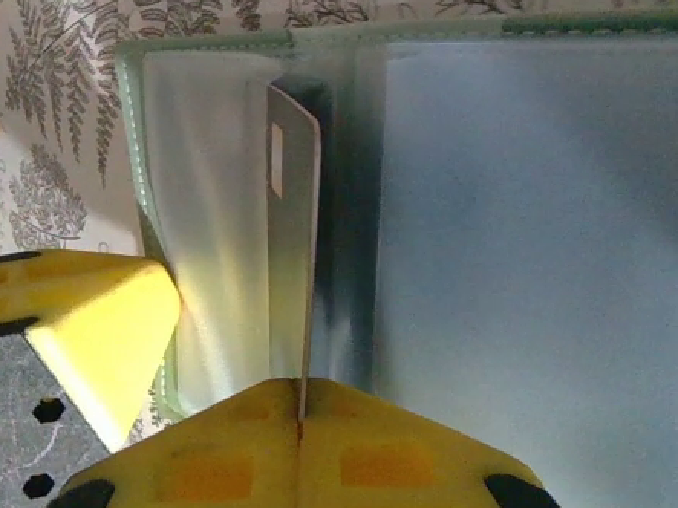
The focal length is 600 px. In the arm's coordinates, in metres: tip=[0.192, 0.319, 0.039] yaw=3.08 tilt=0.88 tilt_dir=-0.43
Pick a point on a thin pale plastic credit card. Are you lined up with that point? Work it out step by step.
Thin pale plastic credit card: at (294, 233)
Where the gripper would land if lowered straight down: (391, 366)
Error right in the picture ~ -0.019 m
Error up in the picture ~ 0.022 m
Picture right, in the arm's axes = (cos(yaw), sin(yaw)) = (cos(3.08), sin(3.08)) = (-0.998, 0.062)
Picture up, in the arm's axes = (-sin(yaw), cos(yaw)) = (-0.062, -0.998)
Move = error right * picture right + error up * picture up = -0.019 * (-0.998, 0.062) + 0.022 * (-0.062, -0.998) = (0.018, -0.023) m
Goal = tip + move = (0.192, 0.319) + (0.018, -0.023) = (0.210, 0.296) m
Length of the move = sqrt(0.018**2 + (-0.023)**2) = 0.029 m
Lined up (within 0.02 m)? 0.029 >= 0.02, so no
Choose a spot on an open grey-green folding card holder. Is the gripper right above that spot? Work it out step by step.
Open grey-green folding card holder: at (562, 279)
Where the gripper would land if lowered straight down: (391, 366)
Error right in the picture ~ 0.030 m
Error up in the picture ~ 0.023 m
Picture right, in the arm's axes = (cos(yaw), sin(yaw)) = (cos(3.08), sin(3.08)) = (-0.998, 0.062)
Picture up, in the arm's axes = (-sin(yaw), cos(yaw)) = (-0.062, -0.998)
Move = error right * picture right + error up * picture up = 0.030 * (-0.998, 0.062) + 0.023 * (-0.062, -0.998) = (-0.031, -0.021) m
Goal = tip + move = (0.192, 0.319) + (-0.031, -0.021) = (0.161, 0.298) m
Length of the move = sqrt((-0.031)**2 + (-0.021)**2) = 0.037 m
Lined up (within 0.02 m)? 0.037 >= 0.02, so no
